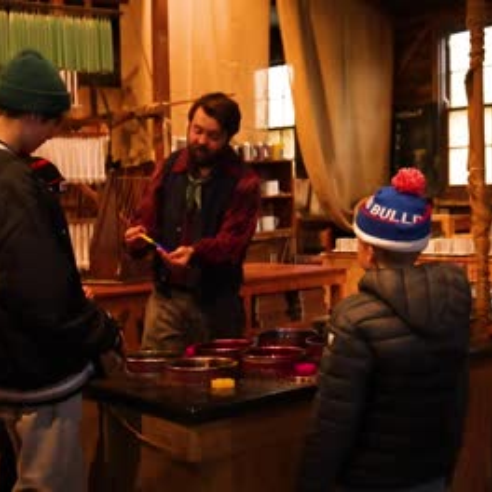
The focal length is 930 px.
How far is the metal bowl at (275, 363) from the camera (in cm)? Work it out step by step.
Edges: (240, 358), (302, 358)
True size ≈ 17.3 cm
Size in the image = 302 - 240 = 62 px
Depth = focal length · true size / size in the image = 930 · 17.3 / 62 = 259.5 cm
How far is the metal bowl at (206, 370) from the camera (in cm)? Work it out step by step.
Edges: (164, 372), (238, 366)
True size ≈ 20.4 cm
Size in the image = √((238 - 164)² + (372 - 366)²) = 74 px
Depth = focal length · true size / size in the image = 930 · 20.4 / 74 = 256.4 cm
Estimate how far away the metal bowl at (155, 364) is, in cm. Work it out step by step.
Edges: (126, 354), (180, 357)
True size ≈ 15.3 cm
Size in the image = √((180 - 126)² + (357 - 354)²) = 54 px
Depth = focal length · true size / size in the image = 930 · 15.3 / 54 = 263.5 cm
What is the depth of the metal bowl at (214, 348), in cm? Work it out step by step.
Edges: (186, 348), (248, 348)
True size ≈ 18.9 cm
Size in the image = 248 - 186 = 62 px
Depth = focal length · true size / size in the image = 930 · 18.9 / 62 = 283.5 cm
